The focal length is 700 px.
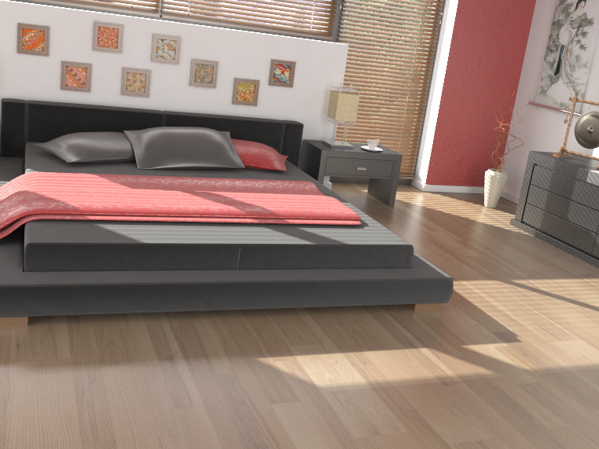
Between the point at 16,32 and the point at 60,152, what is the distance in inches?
40.5

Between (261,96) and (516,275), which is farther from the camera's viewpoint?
(261,96)

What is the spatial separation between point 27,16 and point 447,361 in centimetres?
358

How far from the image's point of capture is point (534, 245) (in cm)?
502

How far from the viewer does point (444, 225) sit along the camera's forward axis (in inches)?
207

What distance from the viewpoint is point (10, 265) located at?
2.96m

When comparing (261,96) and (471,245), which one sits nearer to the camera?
(471,245)

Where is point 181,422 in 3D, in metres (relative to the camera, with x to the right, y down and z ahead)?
(-0.39, 0.66, 2.34)

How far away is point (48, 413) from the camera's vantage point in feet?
7.54

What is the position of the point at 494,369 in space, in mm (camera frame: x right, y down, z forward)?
(844, 628, 3005)

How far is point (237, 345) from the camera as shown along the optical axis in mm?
2925

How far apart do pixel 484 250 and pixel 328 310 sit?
1760 millimetres

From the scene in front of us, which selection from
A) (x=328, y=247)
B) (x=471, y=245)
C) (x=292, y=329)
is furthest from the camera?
(x=471, y=245)

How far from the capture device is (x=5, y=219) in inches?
125

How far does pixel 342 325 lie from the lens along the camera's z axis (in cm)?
326

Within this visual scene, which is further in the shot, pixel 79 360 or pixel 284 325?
pixel 284 325

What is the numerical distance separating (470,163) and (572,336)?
3.16 meters

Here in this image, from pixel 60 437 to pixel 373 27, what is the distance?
4.56 m

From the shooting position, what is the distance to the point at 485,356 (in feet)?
10.2

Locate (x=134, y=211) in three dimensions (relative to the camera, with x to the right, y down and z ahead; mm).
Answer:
(-791, -65, 3369)

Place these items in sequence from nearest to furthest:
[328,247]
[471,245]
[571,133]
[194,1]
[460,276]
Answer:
[328,247], [460,276], [471,245], [194,1], [571,133]

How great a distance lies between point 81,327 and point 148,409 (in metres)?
0.68

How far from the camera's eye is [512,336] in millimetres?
3371
